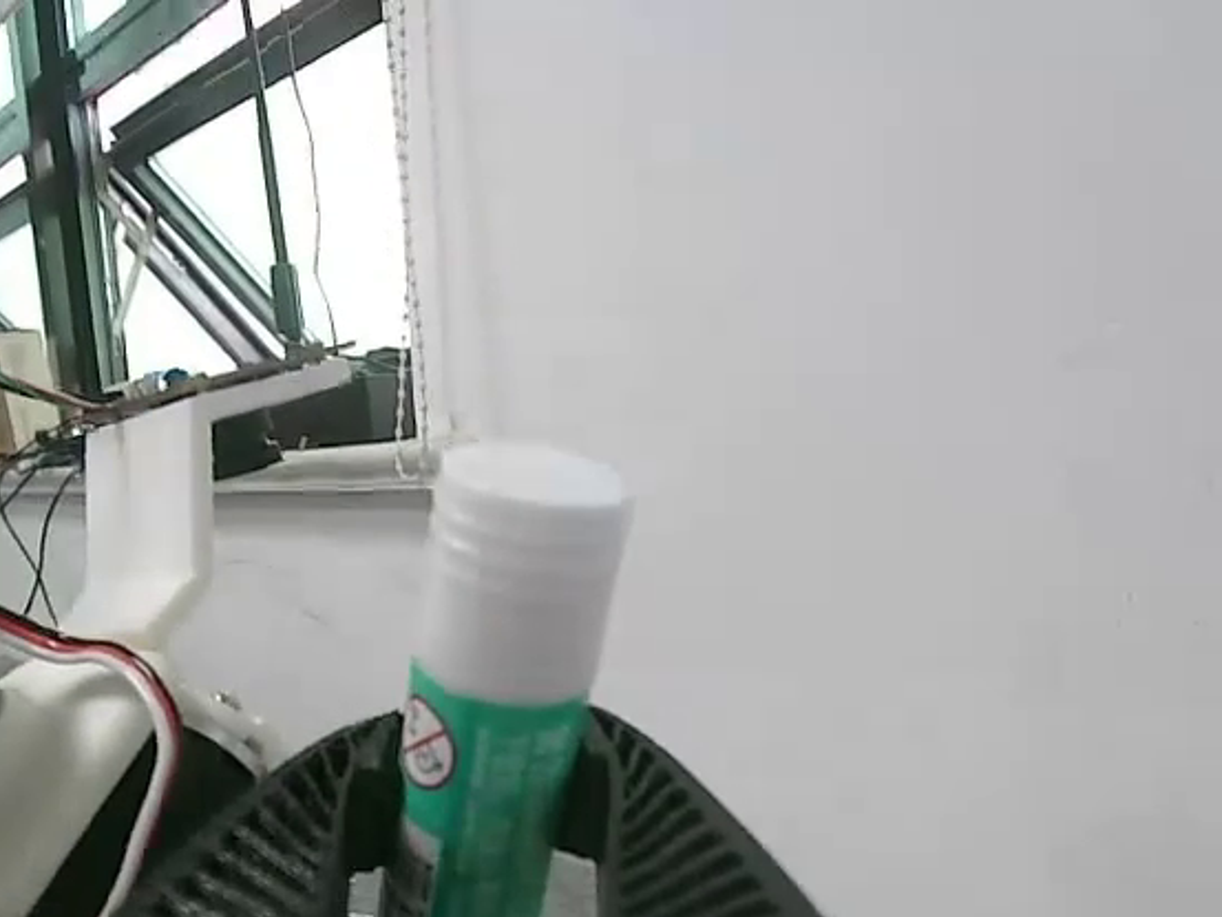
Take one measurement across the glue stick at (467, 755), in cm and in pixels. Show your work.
Actual size ≈ 2.0 cm
Edge pixels: (401, 746), (568, 769)
Size in pixels = √((568 - 401)² + (769 - 746)²) = 169 px
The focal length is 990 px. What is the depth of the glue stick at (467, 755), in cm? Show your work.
Distance from the camera = focal length · actual size / size in pixels = 990 · 2.0 / 169 = 11.7 cm
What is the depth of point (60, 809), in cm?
13.2
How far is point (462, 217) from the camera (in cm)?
63.4
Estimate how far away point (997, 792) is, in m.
0.440
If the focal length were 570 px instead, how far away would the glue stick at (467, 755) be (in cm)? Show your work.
Distance from the camera = focal length · actual size / size in pixels = 570 · 2.0 / 169 = 6.7 cm
